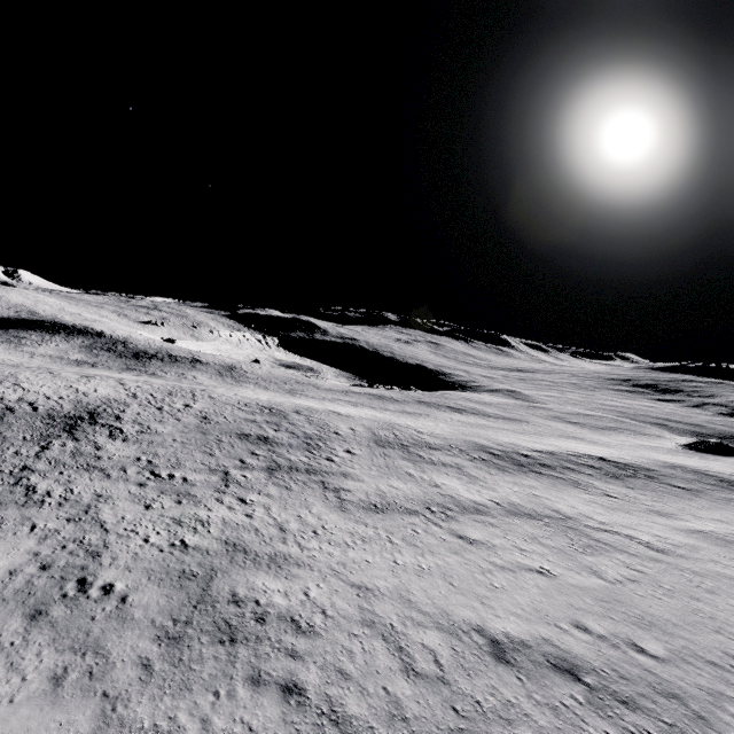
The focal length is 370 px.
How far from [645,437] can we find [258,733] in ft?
289

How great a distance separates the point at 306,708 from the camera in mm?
9195

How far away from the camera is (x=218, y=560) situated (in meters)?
15.7

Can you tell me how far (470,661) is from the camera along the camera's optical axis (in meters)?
11.1

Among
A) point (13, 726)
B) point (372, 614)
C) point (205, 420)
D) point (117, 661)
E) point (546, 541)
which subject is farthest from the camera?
point (205, 420)

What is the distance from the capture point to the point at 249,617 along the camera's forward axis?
1236cm

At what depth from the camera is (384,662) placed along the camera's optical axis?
35.6 feet

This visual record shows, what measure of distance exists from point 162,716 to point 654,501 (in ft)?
118

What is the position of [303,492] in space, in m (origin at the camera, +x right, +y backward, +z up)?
(-4.17, -24.05, -8.23)

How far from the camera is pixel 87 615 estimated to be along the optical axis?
12.0 m

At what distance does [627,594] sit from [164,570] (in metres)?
19.2

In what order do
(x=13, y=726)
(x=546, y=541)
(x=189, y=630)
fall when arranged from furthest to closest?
1. (x=546, y=541)
2. (x=189, y=630)
3. (x=13, y=726)

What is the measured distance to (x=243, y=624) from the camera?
12.0 m

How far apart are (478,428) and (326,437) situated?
30554 millimetres

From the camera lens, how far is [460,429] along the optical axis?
53.0 meters

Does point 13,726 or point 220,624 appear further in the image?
point 220,624

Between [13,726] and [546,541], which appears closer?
[13,726]

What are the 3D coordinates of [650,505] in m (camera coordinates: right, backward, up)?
(22.79, -29.47, -11.10)

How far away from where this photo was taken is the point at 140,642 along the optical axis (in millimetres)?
10977

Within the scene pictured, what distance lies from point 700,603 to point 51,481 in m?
33.0

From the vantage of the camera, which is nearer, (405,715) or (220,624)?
(405,715)

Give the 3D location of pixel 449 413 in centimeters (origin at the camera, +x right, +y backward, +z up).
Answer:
(1652, -7394, -936)

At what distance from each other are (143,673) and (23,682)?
2836mm
